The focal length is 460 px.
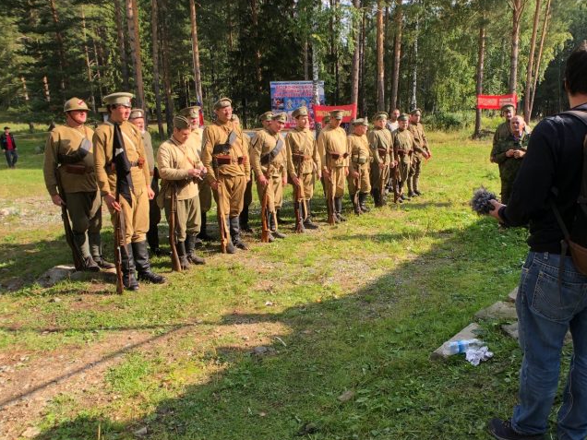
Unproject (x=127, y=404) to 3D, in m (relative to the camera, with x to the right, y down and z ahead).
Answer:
(-1.25, 1.41, 3.71)

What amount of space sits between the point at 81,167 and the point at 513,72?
19.1 m

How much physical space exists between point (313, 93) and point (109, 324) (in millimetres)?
13840

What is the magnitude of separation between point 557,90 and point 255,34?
38.2 metres

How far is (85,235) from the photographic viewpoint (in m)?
6.76

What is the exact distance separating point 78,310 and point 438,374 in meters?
4.11

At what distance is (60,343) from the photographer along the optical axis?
187 inches

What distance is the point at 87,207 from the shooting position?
6.67 m

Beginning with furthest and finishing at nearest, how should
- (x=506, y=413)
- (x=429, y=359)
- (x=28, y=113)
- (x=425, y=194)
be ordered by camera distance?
1. (x=28, y=113)
2. (x=425, y=194)
3. (x=429, y=359)
4. (x=506, y=413)

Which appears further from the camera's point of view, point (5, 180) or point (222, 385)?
point (5, 180)

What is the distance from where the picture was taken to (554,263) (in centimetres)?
198

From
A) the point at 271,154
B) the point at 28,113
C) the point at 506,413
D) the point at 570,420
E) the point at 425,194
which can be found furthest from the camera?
the point at 28,113

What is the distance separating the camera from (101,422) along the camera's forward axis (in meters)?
3.49

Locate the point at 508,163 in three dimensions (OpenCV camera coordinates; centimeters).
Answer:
(347, -91, 699)

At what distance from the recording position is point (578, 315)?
2084 mm

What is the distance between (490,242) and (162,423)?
548 cm

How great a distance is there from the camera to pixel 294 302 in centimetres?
546

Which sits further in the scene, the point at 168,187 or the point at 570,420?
the point at 168,187

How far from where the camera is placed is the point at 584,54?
1.88 m

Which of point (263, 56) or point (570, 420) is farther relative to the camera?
point (263, 56)

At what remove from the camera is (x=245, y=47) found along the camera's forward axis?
27.9m

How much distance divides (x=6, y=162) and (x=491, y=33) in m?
27.3

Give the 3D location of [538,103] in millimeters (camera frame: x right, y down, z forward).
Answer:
(30263, -14388, 52766)
